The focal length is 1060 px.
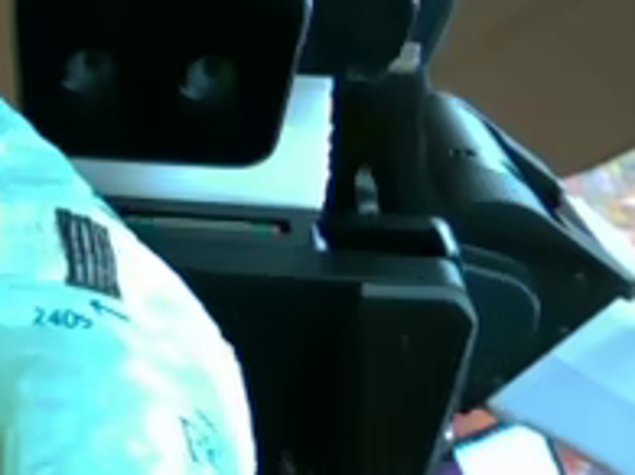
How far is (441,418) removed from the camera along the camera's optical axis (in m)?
0.171

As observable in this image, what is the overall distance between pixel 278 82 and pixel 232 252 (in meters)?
0.032

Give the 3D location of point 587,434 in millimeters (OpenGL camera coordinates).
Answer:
(75, -58, -331)

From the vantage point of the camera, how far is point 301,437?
196mm

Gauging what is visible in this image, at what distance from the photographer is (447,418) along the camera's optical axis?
17.2 cm

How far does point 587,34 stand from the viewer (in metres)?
0.885

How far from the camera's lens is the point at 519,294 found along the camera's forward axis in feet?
0.884

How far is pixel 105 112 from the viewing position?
17.0cm

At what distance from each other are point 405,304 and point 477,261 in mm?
96

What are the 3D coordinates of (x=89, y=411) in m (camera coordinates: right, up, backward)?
(-0.015, -0.012, -0.069)

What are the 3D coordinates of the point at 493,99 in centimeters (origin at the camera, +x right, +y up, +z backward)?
(12.9, 10.6, -89.7)

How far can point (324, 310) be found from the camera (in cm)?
18.3

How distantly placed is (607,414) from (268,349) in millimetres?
170

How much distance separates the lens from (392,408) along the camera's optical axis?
0.169 meters

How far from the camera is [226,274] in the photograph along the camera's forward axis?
0.579 feet
